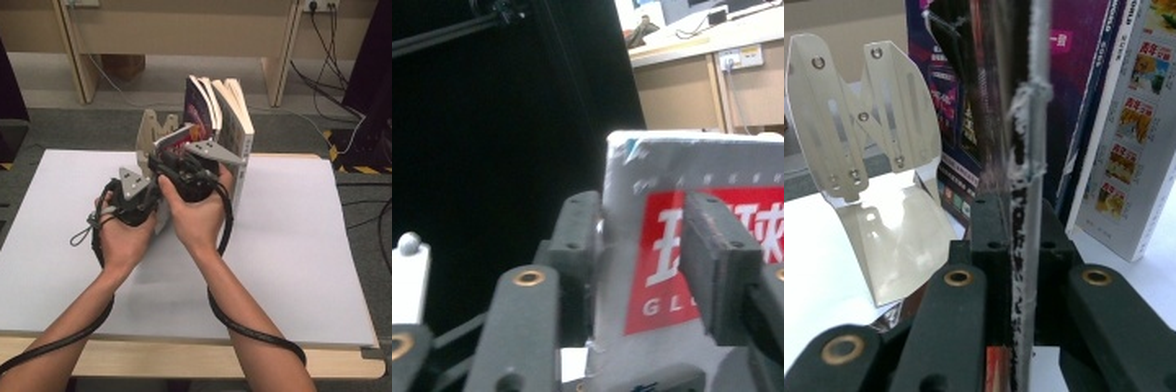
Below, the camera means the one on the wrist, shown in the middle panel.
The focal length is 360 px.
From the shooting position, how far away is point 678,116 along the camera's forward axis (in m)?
1.71

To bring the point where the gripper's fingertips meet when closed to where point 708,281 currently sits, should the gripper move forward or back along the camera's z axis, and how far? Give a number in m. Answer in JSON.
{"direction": "back", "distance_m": 0.035}

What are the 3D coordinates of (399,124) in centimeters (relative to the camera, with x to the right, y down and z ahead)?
(-57.9, -21.9, 112.6)

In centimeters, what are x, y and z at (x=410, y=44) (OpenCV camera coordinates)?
(-53.8, -46.2, 111.2)

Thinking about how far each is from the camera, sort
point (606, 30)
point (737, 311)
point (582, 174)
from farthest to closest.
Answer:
point (582, 174)
point (606, 30)
point (737, 311)

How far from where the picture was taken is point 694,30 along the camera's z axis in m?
1.57

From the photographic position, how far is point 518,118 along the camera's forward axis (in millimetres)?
1414

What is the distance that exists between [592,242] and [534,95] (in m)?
1.44

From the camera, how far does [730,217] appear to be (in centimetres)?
8.3

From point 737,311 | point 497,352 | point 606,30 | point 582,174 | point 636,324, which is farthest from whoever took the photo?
point 582,174

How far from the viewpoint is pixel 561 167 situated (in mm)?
1592

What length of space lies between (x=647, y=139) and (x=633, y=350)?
0.213ft

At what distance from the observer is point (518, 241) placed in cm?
148.4

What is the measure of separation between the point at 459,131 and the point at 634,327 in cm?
126.6

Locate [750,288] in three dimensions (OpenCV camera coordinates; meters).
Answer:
(0.033, 0.019, 0.071)

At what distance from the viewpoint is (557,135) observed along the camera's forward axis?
1551 mm

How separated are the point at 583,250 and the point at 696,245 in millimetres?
29

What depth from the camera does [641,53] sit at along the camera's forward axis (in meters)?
1.66

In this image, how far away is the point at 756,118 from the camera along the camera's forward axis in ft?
4.88

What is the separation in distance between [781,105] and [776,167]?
1489 mm

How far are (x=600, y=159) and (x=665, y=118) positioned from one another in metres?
0.43

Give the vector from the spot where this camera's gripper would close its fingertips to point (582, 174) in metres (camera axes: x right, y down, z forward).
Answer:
(-0.039, -0.110, 1.560)

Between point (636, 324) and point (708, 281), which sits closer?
point (708, 281)

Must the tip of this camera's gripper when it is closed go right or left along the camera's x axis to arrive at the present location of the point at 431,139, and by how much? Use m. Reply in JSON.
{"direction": "left", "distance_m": 0.526}

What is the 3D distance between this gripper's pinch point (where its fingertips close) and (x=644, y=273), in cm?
1.8

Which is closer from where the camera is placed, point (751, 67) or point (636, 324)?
point (636, 324)
